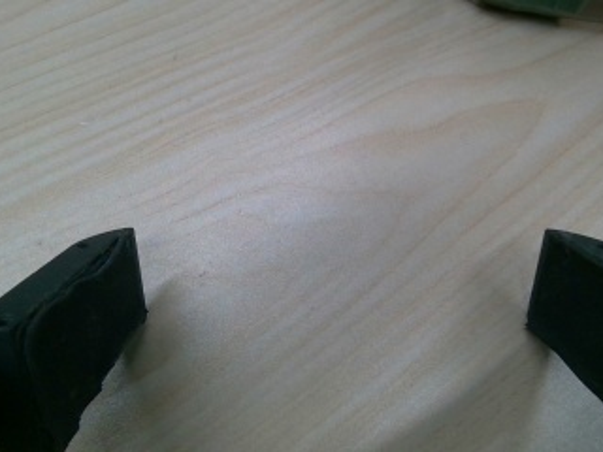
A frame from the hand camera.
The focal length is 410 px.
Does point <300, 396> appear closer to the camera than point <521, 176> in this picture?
Yes
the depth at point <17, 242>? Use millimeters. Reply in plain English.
The camera sees point <17, 242> at a depth of 107 millimetres.
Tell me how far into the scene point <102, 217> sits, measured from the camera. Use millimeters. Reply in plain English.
The camera sees point <102, 217> at a depth of 110 millimetres.
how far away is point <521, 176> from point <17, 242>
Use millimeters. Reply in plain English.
The real-world distance between point <17, 242> and point <521, 176> is approximately 138 millimetres.
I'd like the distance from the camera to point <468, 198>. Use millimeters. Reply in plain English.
From the look of it, point <468, 198> is 111 millimetres from the camera.
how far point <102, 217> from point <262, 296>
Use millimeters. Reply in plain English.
The Euclidean distance from point <102, 217> to point <262, 296> measures 49 millimetres.
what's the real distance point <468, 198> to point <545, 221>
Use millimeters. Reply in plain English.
The distance of point <468, 198> from point <545, 221> is about 21 millimetres.
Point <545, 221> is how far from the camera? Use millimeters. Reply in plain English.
Point <545, 221> lies at roughly 108 millimetres from the camera.
